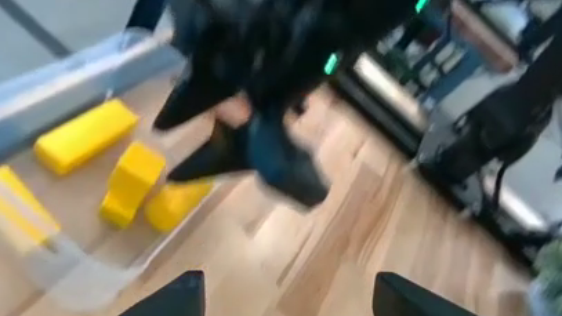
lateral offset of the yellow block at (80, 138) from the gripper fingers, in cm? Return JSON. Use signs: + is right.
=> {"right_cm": -14.9}
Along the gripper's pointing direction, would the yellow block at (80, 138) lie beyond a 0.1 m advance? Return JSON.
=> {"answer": true}
